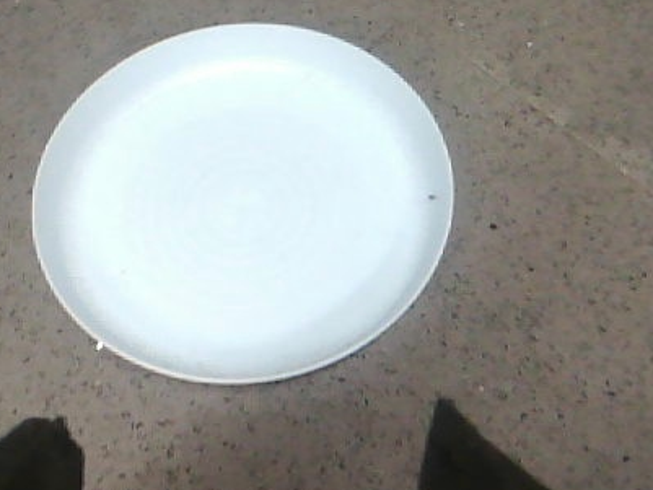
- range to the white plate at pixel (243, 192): 36.4 cm.
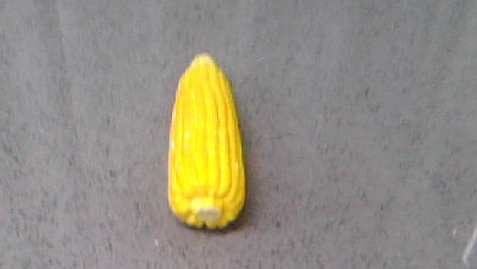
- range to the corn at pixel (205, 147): 39.6 cm.
